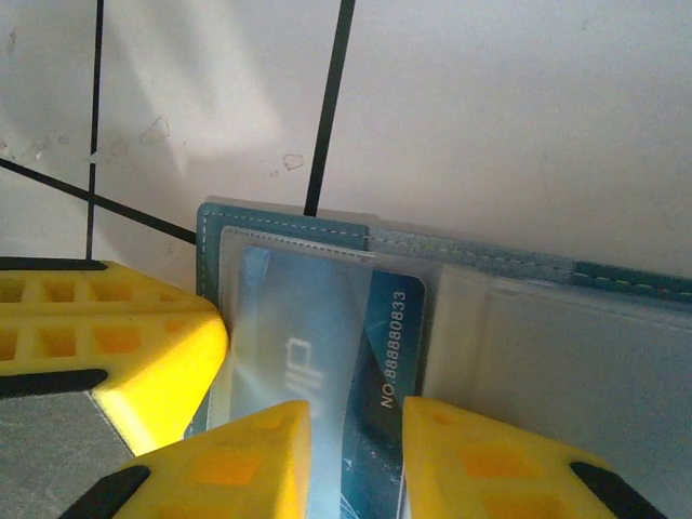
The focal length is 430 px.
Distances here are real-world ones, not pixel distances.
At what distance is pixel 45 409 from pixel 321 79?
93 millimetres

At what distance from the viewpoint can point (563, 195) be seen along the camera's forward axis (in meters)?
0.080

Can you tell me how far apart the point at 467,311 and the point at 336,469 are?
0.053 meters

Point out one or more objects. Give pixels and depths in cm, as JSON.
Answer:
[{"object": "blue credit card", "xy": [324, 324], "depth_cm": 10.5}]

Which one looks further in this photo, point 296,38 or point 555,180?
point 296,38

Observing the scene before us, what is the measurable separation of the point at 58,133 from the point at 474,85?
0.529ft

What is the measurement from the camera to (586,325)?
0.258 feet

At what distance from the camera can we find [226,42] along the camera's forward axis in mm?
117

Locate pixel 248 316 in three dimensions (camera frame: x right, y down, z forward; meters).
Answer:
(-0.027, 0.015, 0.119)

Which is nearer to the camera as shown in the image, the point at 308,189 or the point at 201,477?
the point at 201,477

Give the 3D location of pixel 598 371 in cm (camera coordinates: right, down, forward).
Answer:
(4.6, 2.0, 7.7)

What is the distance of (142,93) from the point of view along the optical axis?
138mm

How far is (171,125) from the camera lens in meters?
0.133

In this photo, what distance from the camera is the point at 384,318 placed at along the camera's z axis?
0.318 feet

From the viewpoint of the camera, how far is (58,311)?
10.3 centimetres

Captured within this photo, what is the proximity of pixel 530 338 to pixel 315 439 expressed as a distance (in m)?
0.059

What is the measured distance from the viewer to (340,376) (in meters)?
0.104
